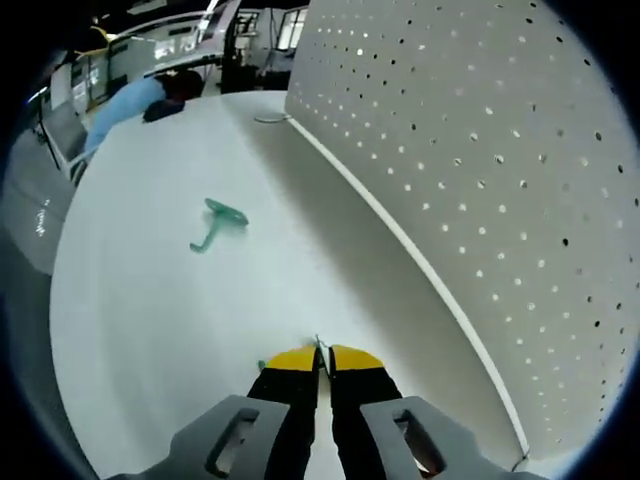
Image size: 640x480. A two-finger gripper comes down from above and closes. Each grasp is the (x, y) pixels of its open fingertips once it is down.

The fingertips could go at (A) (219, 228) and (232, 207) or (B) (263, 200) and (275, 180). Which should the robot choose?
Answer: A

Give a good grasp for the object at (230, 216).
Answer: [[204, 236], [244, 200]]

